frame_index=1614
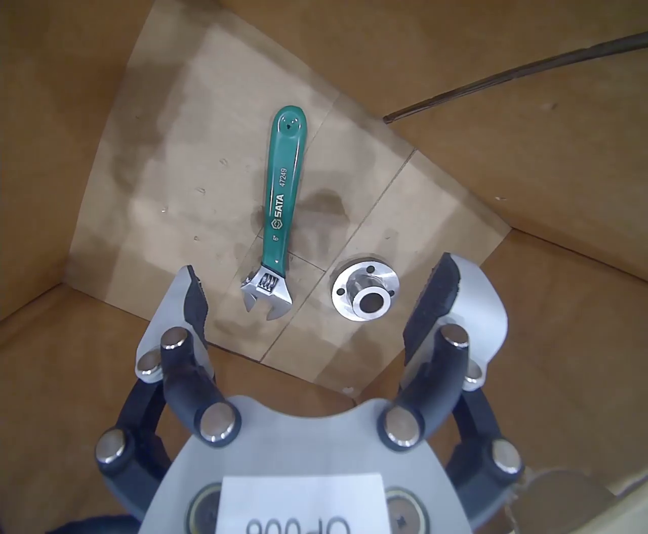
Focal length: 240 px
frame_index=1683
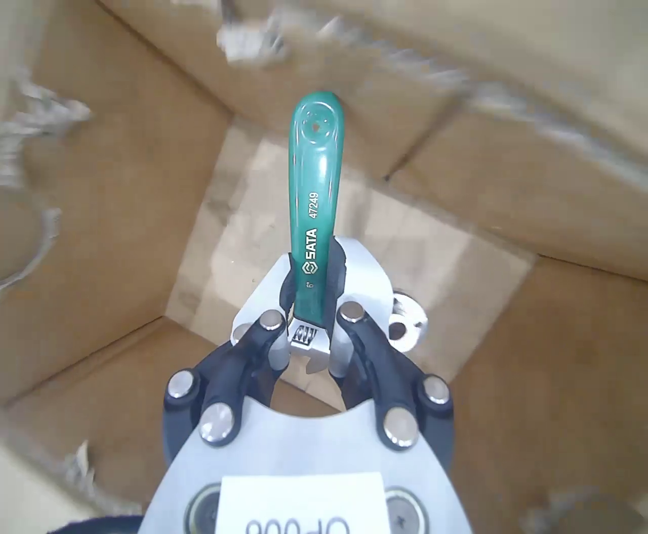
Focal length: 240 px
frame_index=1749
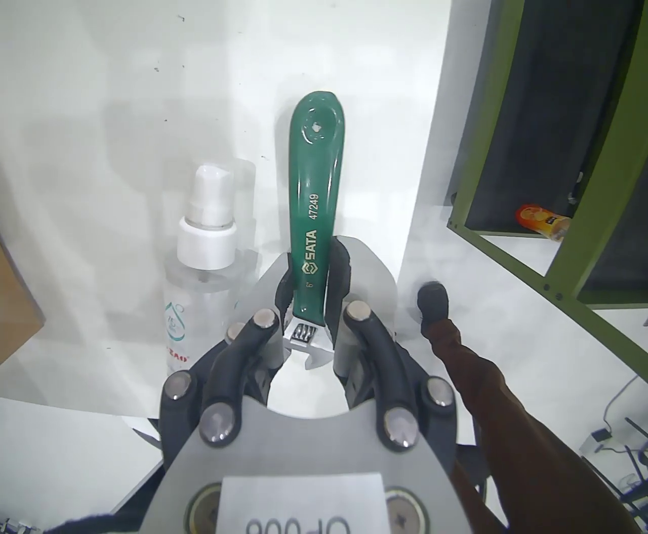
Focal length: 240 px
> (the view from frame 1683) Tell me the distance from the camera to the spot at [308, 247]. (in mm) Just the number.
120
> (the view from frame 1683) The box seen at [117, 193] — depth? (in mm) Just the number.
157
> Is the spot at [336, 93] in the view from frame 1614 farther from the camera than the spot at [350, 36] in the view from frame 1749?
Yep.
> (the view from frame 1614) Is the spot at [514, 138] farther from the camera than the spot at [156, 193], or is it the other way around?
spot at [156, 193]
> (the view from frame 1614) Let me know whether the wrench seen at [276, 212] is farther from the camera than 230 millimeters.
Nope.
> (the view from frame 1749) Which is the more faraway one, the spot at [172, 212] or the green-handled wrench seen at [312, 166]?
spot at [172, 212]
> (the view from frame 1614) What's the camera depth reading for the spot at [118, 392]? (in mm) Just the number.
138
